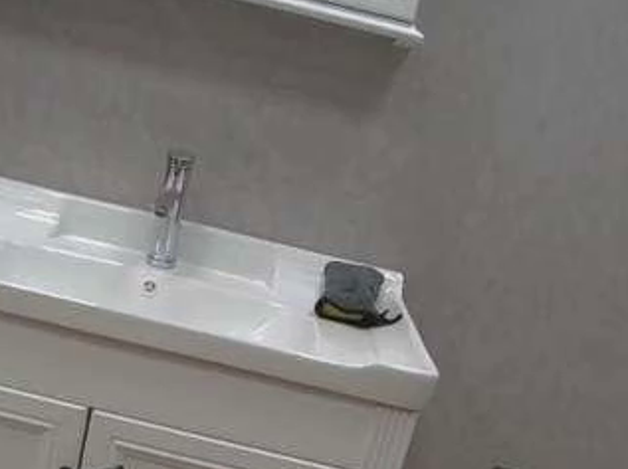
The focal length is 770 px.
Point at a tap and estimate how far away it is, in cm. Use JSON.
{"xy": [169, 208], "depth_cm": 120.5}
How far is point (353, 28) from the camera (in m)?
1.118
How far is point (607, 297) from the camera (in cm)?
129.9
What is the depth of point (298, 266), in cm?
128.5
